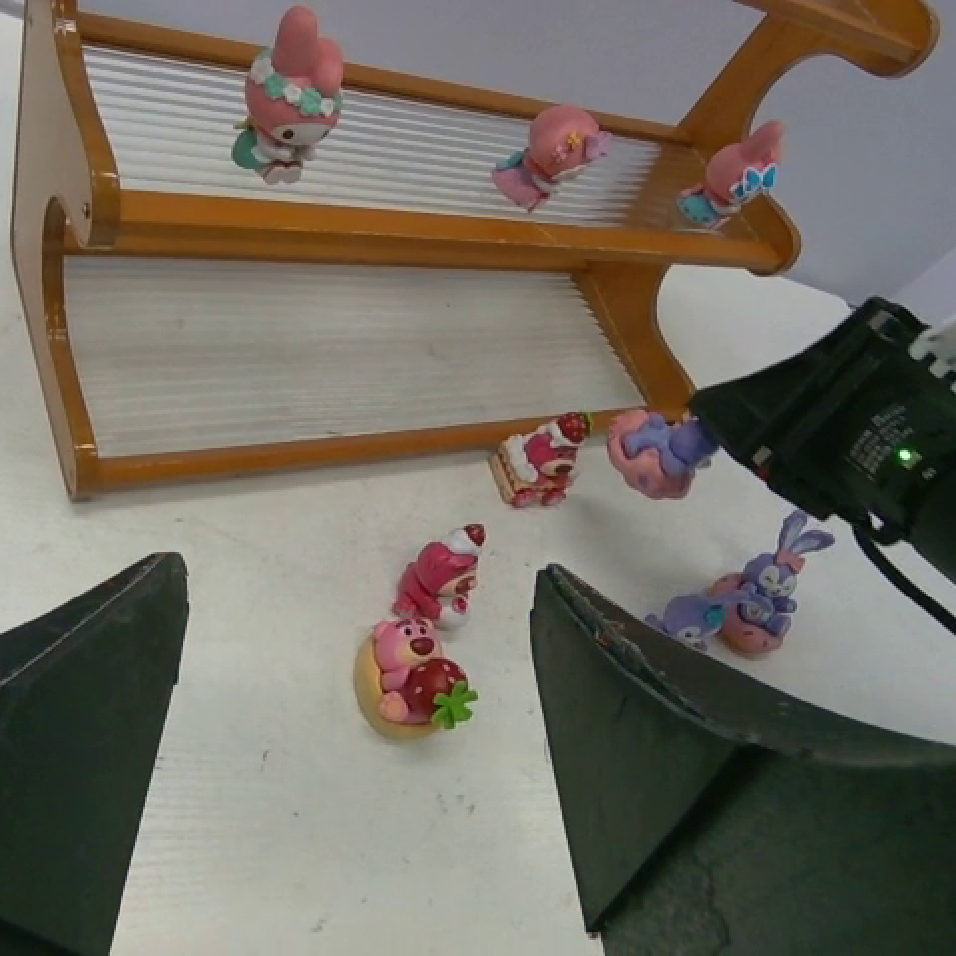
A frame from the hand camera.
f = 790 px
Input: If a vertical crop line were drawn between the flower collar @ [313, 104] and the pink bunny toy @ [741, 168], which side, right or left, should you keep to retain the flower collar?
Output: Left.
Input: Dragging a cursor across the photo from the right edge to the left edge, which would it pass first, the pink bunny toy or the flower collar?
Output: The pink bunny toy.
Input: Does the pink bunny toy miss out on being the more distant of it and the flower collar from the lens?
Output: No.
